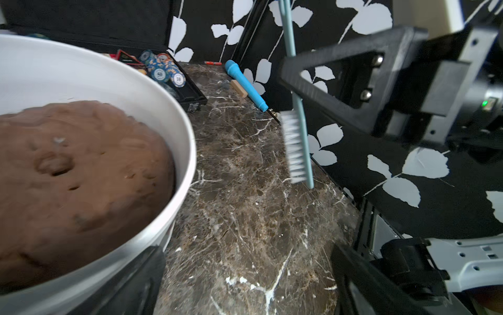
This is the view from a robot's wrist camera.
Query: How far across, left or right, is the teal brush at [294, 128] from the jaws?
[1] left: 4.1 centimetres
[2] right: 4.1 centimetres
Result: [2]
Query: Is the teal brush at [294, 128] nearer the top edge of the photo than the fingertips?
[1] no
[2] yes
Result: [2]
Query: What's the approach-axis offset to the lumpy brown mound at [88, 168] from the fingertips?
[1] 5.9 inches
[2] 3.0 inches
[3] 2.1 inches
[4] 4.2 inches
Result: [2]
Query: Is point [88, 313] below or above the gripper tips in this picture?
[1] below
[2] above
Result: [1]
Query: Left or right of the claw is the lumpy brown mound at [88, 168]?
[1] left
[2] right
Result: [1]
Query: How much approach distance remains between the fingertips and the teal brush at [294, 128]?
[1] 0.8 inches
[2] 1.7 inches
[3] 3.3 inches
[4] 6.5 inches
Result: [3]
